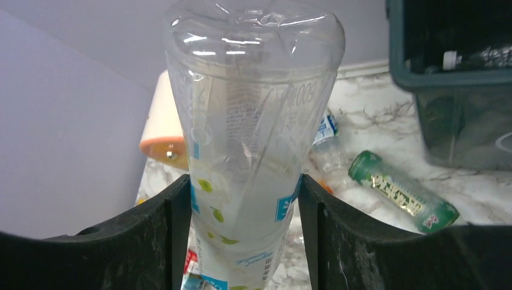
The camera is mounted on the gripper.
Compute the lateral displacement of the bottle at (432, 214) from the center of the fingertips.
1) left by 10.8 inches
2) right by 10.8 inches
2

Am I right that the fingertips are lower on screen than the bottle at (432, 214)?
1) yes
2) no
2

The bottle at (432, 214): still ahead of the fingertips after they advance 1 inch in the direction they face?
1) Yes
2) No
1

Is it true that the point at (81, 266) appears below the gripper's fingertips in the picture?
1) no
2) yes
2

